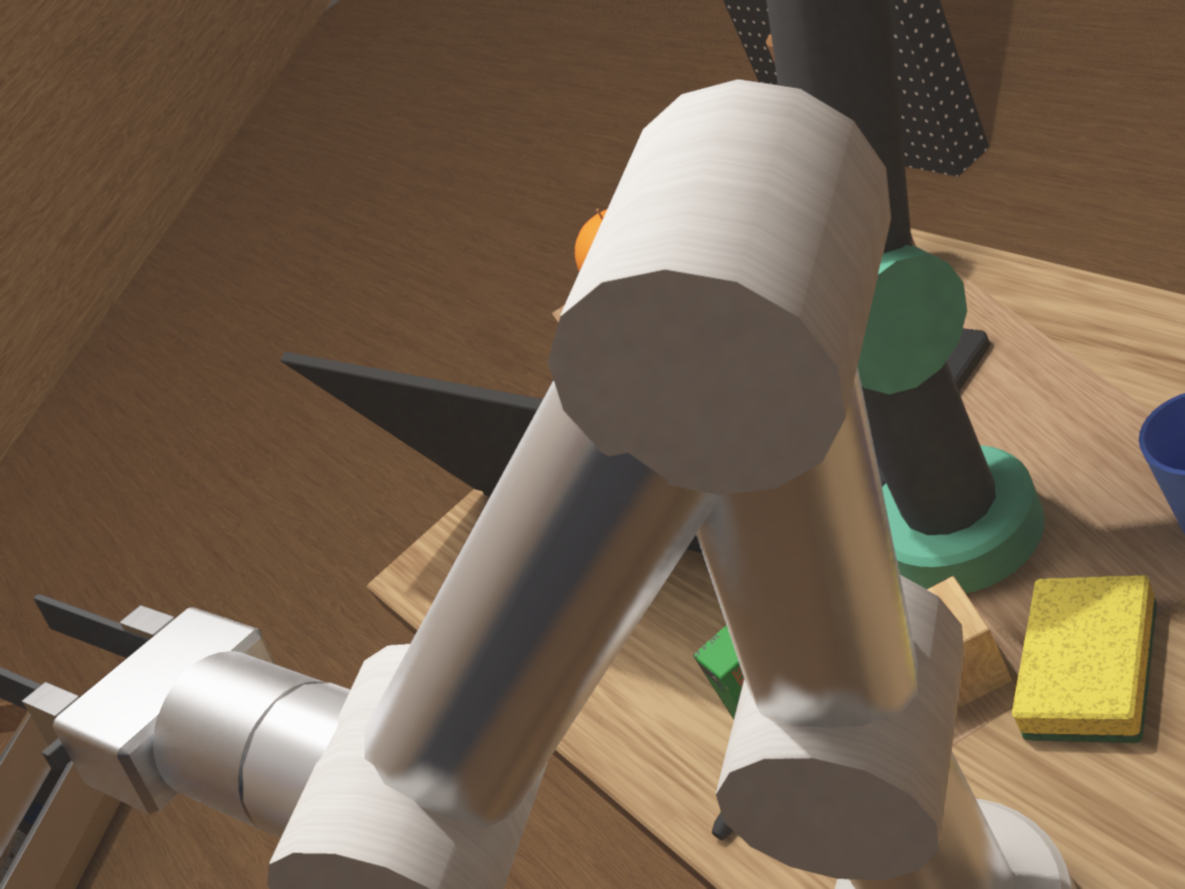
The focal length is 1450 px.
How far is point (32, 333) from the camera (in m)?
3.974
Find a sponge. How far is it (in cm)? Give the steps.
Position in the image: (1086, 660)
Endpoints: (1023, 651), (1149, 664)
Size in the image = sqrt((1149 - 1023)^2 + (664 - 651)^2) = 127 px
Physical size: about 6.5 cm
Distance = focal length * physical size / size in the image = 1450 * 6.5 / 127 = 74.2 cm
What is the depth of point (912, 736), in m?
0.575
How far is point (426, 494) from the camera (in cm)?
280.3
